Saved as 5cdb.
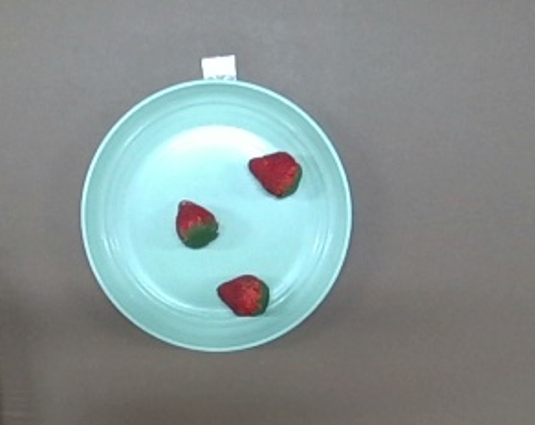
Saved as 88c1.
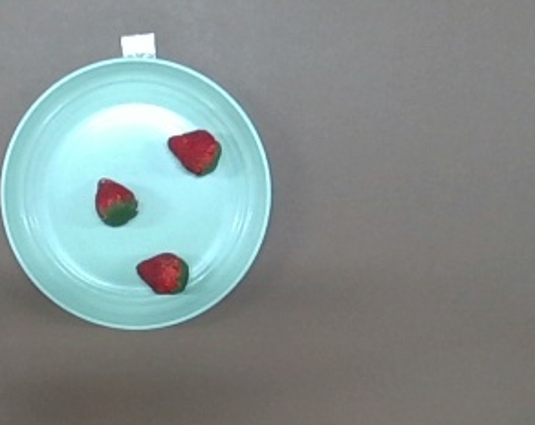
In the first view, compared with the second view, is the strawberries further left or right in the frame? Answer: Right.
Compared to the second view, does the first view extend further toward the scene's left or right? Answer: Left.
